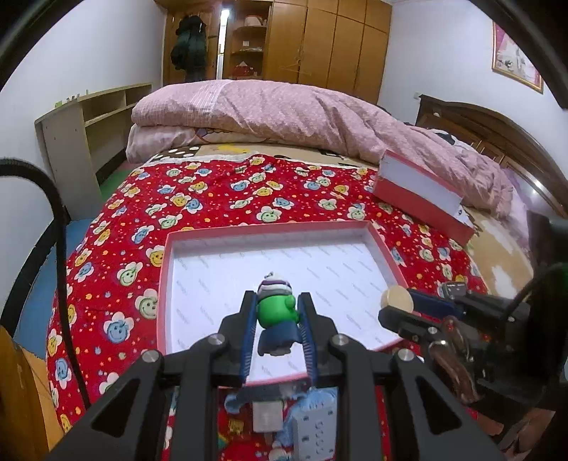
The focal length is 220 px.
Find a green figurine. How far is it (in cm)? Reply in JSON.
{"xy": [277, 301], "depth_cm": 10.9}
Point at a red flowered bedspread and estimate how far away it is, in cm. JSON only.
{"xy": [113, 271], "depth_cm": 22.7}
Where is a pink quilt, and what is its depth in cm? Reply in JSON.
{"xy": [304, 116], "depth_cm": 63.8}
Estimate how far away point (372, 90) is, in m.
2.249
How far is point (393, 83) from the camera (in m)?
1.947
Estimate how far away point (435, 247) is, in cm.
35.3
